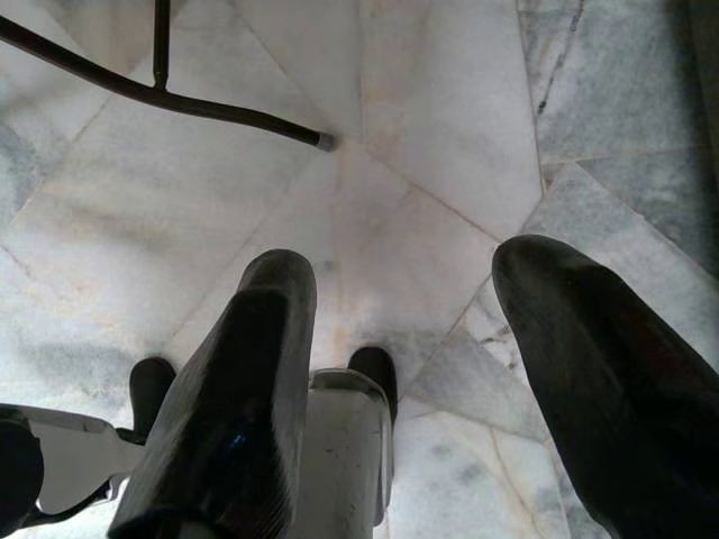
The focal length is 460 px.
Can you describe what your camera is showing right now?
I see a pale marble floor with grey patches, a dark thin metal tube at the top left, and my two dark gripper fingers reaching in from the bottom, with some white and black parts near the lower left.
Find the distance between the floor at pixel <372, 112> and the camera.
It's roughly 0.686 meters from the lens.
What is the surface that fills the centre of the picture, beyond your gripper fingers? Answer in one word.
Floor
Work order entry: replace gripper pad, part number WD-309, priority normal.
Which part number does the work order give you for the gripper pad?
The part number for the gripper pad is WD-309.
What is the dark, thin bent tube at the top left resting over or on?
The marble floor
